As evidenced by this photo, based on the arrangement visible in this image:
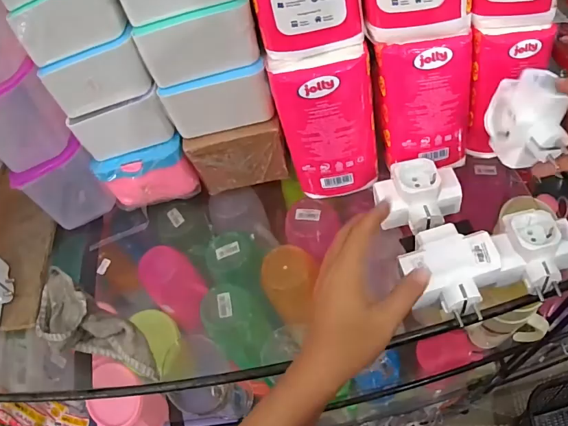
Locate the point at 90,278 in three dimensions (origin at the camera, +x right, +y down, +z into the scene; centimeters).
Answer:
(-24.0, 7.9, 47.4)

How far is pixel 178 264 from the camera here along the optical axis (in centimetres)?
52.1

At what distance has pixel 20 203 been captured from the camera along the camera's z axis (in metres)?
0.559

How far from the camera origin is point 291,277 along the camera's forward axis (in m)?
0.486

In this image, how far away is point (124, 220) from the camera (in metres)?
0.571

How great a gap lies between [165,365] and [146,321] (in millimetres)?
89

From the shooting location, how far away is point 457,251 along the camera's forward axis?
13.60 inches

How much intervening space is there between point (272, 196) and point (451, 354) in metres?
0.400

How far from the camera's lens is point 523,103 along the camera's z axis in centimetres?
30.9

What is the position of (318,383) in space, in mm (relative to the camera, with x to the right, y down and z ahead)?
(21, 122, 283)

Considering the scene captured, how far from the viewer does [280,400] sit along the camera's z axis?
29.4cm

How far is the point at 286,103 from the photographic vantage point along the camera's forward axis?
388 mm

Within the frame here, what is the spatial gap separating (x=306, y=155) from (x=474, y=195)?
236 millimetres

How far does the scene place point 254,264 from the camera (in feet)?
1.659

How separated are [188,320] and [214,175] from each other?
19.8 centimetres

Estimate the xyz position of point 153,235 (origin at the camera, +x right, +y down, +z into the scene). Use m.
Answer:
(-0.185, 0.032, 0.571)

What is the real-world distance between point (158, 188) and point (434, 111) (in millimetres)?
323
